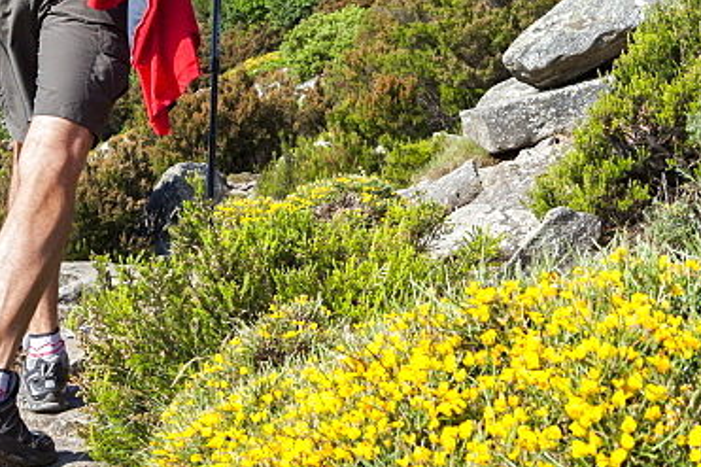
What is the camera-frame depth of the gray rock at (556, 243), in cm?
473.4
